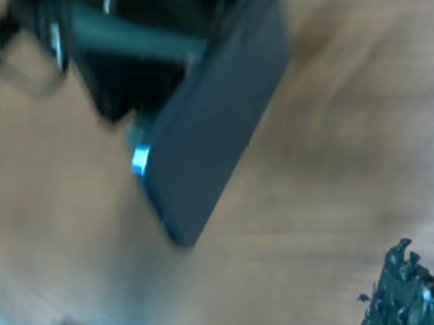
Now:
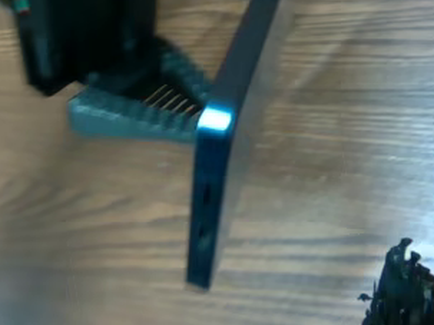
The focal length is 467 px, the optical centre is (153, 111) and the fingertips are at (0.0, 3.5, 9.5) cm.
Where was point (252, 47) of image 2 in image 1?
[177, 104]
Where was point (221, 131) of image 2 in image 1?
[141, 169]
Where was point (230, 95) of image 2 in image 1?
[151, 141]
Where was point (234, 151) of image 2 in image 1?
[166, 179]
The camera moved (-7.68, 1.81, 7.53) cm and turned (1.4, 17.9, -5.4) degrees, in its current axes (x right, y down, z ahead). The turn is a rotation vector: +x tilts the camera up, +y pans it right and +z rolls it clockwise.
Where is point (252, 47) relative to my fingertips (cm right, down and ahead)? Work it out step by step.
Same point in image 1: (177, 104)
Lens distortion: small
With the camera's turn undone = (177, 104) rotated by (-1.4, -17.9, 5.4) degrees = (28, 111)
Disparity in x = 28 − 252 = -224 px
Pixels from centre = 28 − 153 = -125 px
Depth = (focal length × move right − pixels from centre × move ahead) ÷ disparity = (467 × (-7.68) − (-125) × 7.53) ÷ (-224) = (-3586.56 − (-941.25)) ÷ (-224) = -2645.31 ÷ (-224) = 11.8 cm
Right of the camera = (x − centre x) × depth ÷ focal length = (252 − 153) × 11.8 ÷ 467 = 2.5 cm
Down from the camera = (y − centre y) × depth ÷ focal length = (47 − 111) × 11.8 ÷ 467 = -1.6 cm
Offset = (right, down, depth) − fingertips = (2.5, -1.6, 11.8) − (0.0, 3.5, 9.5) = (2.5, -5.1, 2.3) cm
Is that point where the fingertips would close? no
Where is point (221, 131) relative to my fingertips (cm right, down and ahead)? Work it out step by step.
Same point in image 1: (141, 169)
Lens distortion: small
With the camera's turn undone = (141, 169) rotated by (-1.4, -17.9, 5.4) degrees = (-18, 176)
Disparity in x = -18 − 221 = -239 px
Pixels from centre = -18 − 153 = -171 px
Depth = (focal length × move right − pixels from centre × move ahead) ÷ disparity = (467 × (-7.68) − (-171) × 7.53) ÷ (-239) = (-3586.56 − (-1287.63)) ÷ (-239) = -2298.93 ÷ (-239) = 9.6 cm
Right of the camera = (x − centre x) × depth ÷ focal length = (221 − 153) × 9.6 ÷ 467 = 1.4 cm
Down from the camera = (y − centre y) × depth ÷ focal length = (131 − 111) × 9.6 ÷ 467 = 0.4 cm
Offset = (right, down, depth) − fingertips = (1.4, 0.4, 9.6) − (0.0, 3.5, 9.5) = (1.4, -3.1, 0.1) cm
Is that point where the fingertips would close? no
